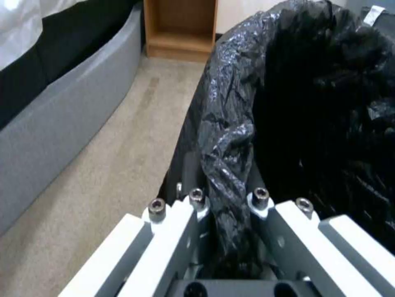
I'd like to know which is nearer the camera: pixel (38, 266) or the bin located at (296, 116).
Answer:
bin located at (296, 116)
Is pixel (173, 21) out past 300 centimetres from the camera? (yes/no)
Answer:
No.
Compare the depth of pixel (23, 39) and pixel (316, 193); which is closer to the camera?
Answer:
pixel (316, 193)
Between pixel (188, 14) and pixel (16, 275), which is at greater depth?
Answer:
pixel (188, 14)
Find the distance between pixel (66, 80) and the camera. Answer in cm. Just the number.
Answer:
59.4
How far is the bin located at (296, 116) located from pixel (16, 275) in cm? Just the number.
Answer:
59.2
